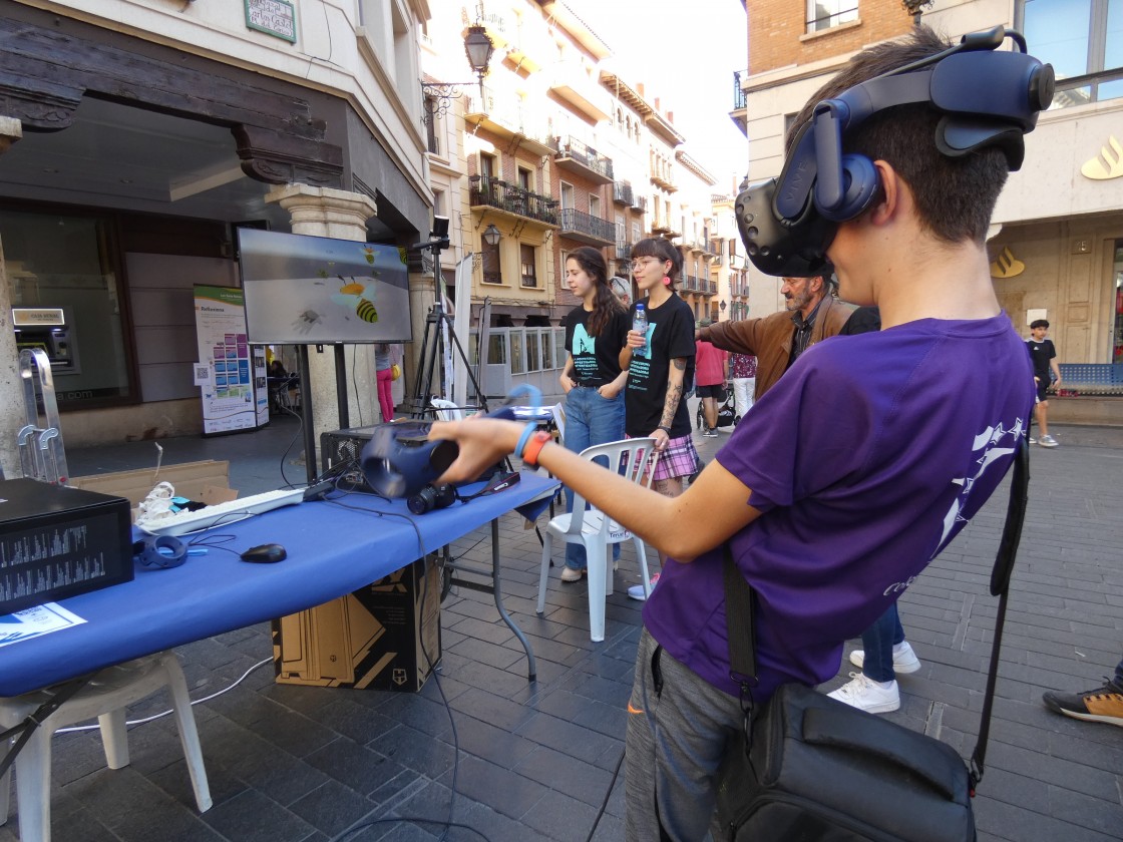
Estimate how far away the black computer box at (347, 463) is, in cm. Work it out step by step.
Opposite edges: (349, 428), (349, 491)
Actual size ≈ 28.2 cm
Size in the image = 491 − 428 = 63 px
Focal length ≈ 610 px
Depth = focal length × actual size / size in the image = 610 × 28.2 / 63 = 273.0 cm
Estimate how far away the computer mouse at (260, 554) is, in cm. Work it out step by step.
Opposite edges: (241, 554), (287, 554)
Actual size ≈ 14.0 cm
Size in the image = 287 − 241 = 46 px
Depth = focal length × actual size / size in the image = 610 × 14.0 / 46 = 185.7 cm
